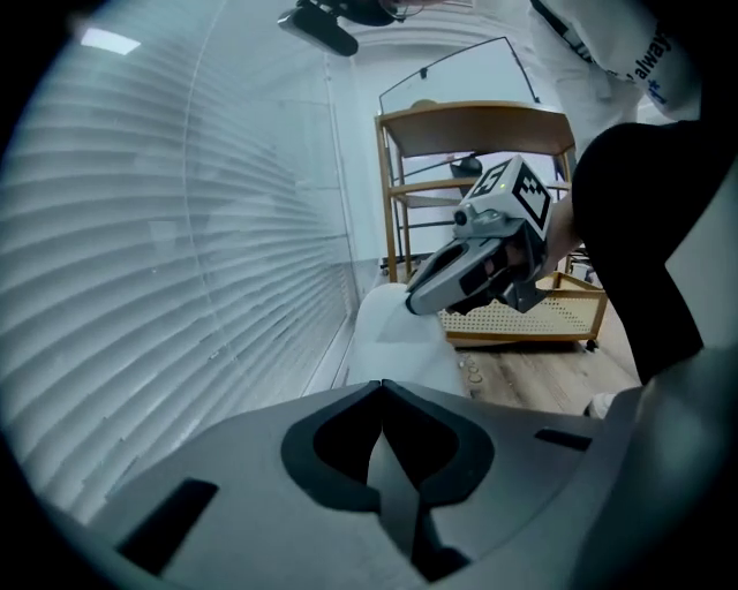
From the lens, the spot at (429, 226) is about 168.7 cm away.
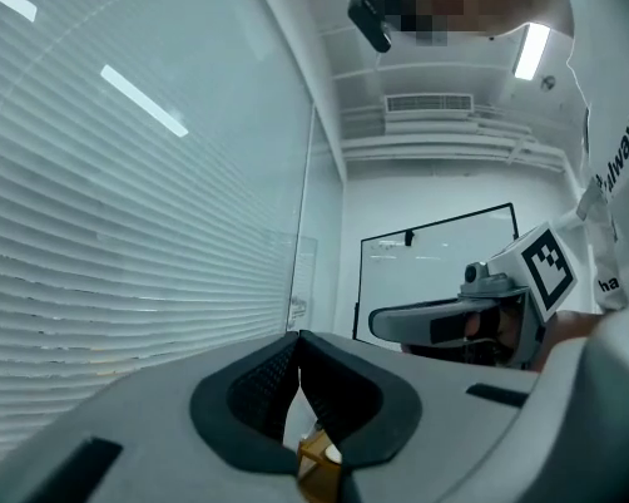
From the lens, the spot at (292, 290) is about 83.8 cm away.
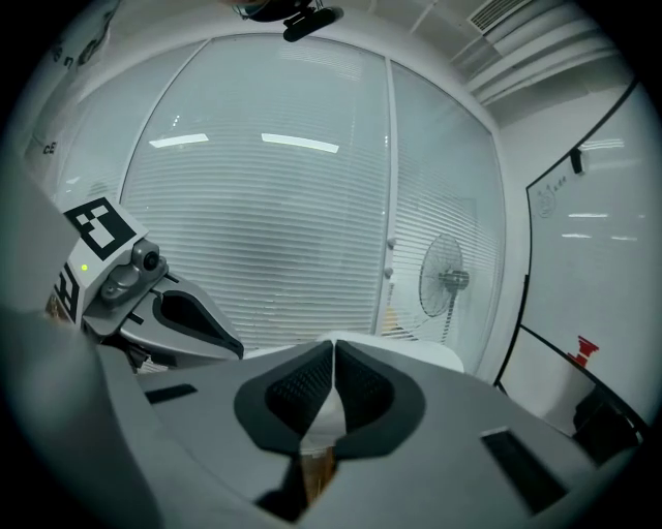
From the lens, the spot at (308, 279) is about 50.8 cm away.
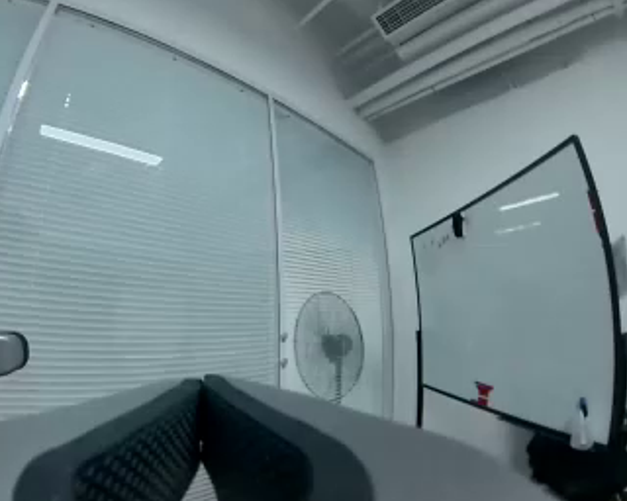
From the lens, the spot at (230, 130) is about 115.6 cm away.
